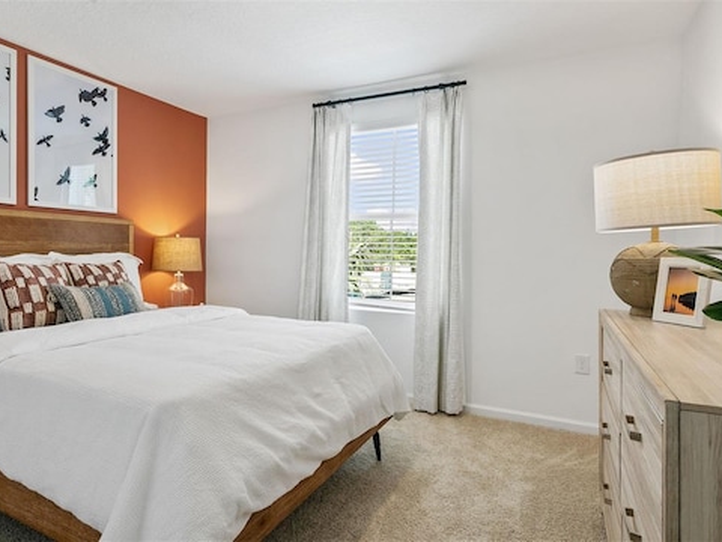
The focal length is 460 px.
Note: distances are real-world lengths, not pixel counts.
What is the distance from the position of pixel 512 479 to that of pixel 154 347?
1856mm

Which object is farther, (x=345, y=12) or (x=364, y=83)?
(x=364, y=83)

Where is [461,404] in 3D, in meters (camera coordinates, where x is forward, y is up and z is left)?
(3.34, -0.93, -0.69)

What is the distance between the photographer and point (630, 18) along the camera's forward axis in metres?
2.68

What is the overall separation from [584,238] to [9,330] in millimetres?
3337

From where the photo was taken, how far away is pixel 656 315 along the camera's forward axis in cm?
169

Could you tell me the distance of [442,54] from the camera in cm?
308

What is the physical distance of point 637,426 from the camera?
121 cm

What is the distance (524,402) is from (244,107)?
3276mm

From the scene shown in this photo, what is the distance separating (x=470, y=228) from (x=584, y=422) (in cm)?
146

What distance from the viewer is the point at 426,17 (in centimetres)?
258

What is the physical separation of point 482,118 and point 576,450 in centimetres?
221

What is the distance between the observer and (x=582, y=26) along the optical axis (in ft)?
9.01

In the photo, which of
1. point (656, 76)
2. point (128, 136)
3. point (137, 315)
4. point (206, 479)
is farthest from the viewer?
point (128, 136)

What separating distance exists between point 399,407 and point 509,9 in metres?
2.19

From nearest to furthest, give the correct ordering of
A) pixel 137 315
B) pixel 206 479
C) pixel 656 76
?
pixel 206 479
pixel 137 315
pixel 656 76

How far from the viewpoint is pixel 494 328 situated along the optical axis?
10.9 feet

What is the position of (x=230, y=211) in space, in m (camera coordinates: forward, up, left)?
(4.25, 0.56, 1.22)

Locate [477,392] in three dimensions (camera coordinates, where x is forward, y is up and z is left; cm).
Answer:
(339, -86, -82)

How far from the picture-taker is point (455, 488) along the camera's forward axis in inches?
89.9

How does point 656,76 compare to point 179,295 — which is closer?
point 656,76

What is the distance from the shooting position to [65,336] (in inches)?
75.9
